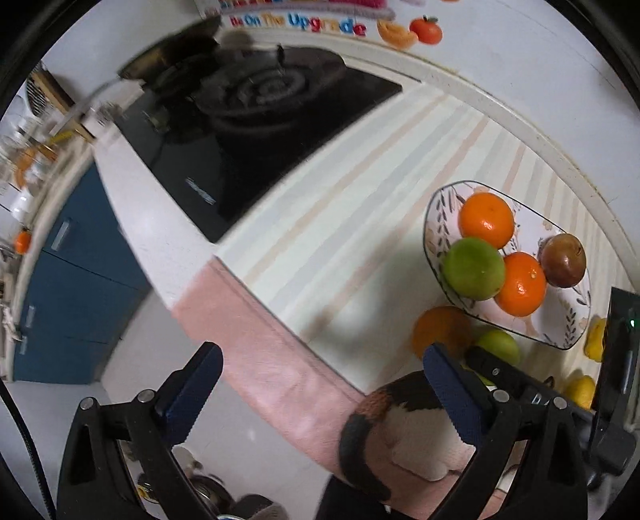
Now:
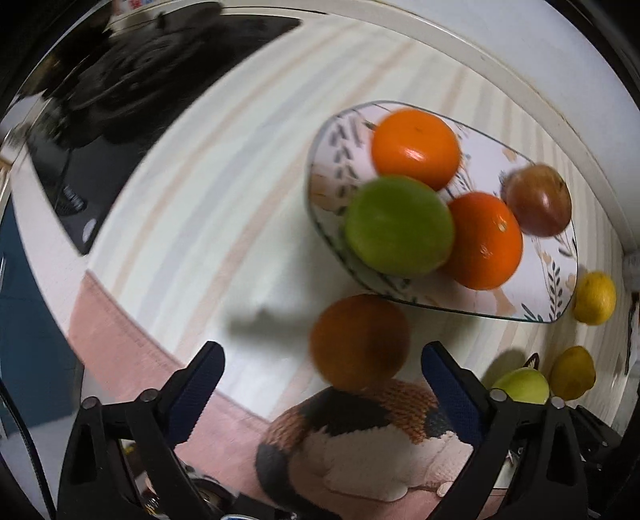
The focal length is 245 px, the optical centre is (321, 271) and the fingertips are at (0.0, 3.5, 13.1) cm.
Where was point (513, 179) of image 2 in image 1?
[547, 243]
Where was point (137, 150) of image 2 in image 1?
[274, 170]
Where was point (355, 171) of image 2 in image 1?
[448, 229]
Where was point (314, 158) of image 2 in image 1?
[427, 217]
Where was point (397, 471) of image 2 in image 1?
[443, 452]
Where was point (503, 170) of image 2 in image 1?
[542, 237]
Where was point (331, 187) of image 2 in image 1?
[435, 238]
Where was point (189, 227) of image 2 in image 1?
[328, 245]
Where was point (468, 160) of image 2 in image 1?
[518, 228]
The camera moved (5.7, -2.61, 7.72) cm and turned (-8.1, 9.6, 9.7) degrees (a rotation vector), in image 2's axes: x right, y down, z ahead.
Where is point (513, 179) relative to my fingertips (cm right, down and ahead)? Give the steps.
Match in image 1: (547, 243)
Lens distortion: too large to triangulate
Estimated depth: about 14.6 cm
Right of the camera: about 16.0 cm
Down from the camera: about -7.7 cm
From the fingertips = (right, down, depth) - fingertips = (16.0, -7.7, 14.6) - (0.0, 3.5, 13.1) = (16.0, -11.2, 1.5) cm
Is that point where the fingertips would close? no
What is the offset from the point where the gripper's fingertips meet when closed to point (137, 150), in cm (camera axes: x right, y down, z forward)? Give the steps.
Match in image 1: (274, 170)
Lens distortion: too large to triangulate
Estimated depth: about 16.5 cm
Right of the camera: about -17.9 cm
Down from the camera: about -11.8 cm
From the fingertips = (right, down, depth) - fingertips = (-17.9, -11.8, 16.5) - (0.0, 3.5, 13.1) = (-17.9, -15.3, 3.4) cm
Is that point where the fingertips would close? no
